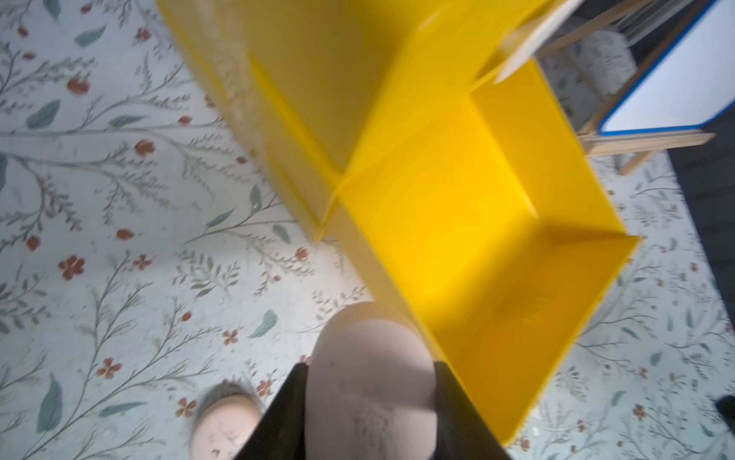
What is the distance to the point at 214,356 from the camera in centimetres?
21.4

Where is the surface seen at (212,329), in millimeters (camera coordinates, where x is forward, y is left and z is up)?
(218, 131, -79)

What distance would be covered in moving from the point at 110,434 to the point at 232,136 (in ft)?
0.793

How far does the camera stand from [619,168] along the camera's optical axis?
41.2cm

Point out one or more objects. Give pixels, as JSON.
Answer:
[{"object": "pale pink earphone case", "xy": [369, 383]}]

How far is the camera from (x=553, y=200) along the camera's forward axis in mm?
231

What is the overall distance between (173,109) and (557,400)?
497mm

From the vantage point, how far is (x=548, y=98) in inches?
7.70

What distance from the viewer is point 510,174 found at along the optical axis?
0.811 ft

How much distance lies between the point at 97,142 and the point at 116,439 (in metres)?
0.222

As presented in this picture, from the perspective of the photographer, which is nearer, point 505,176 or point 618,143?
point 505,176

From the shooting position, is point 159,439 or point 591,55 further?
point 591,55

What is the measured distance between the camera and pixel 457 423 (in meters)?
0.066

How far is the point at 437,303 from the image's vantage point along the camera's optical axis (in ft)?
0.693

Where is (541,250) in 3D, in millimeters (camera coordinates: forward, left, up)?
(246, -166, -18)

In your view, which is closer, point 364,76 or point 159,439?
point 364,76

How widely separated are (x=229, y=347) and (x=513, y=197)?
0.285 metres

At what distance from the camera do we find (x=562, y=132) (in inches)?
7.89
